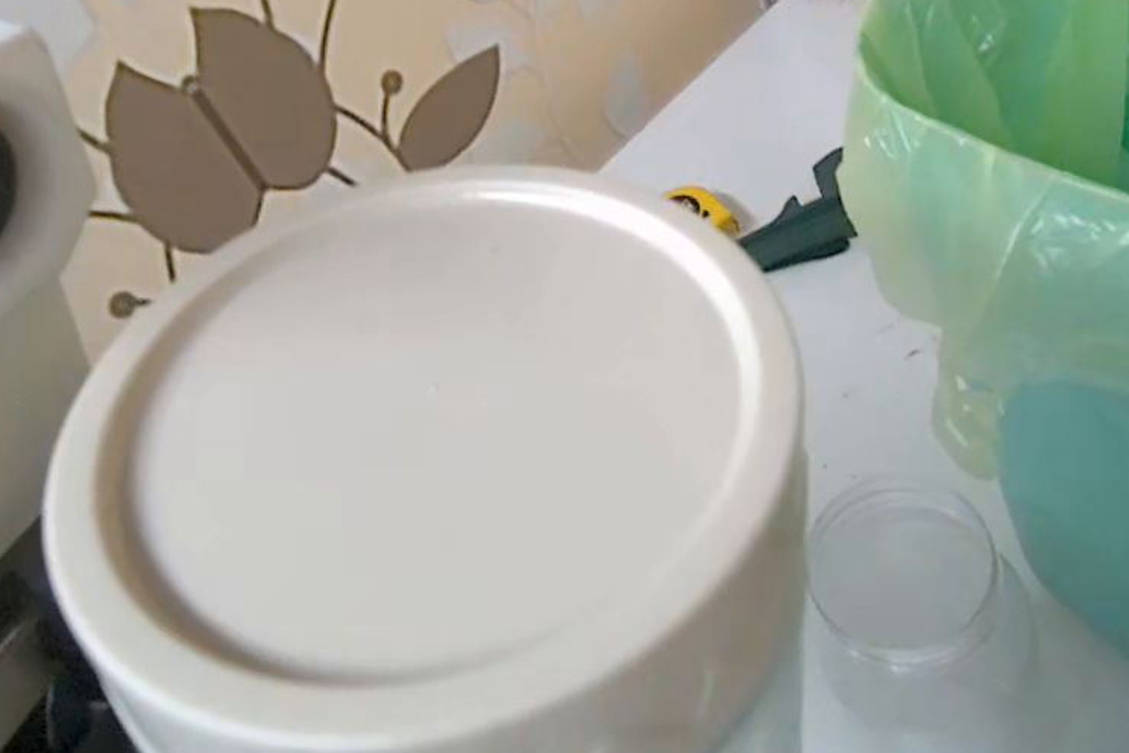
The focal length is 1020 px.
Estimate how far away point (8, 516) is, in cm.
16.3
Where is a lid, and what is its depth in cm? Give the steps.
Pixel: (419, 516)
Edge pixels: (99, 671), (799, 379)
Size in the image = √((799 - 99)² + (671 - 379)²) = 758 px
True size ≈ 7.4 cm
Depth = focal length · true size / size in the image = 1020 · 7.4 / 758 = 10.0 cm
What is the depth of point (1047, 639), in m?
0.424
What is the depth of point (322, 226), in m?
0.136
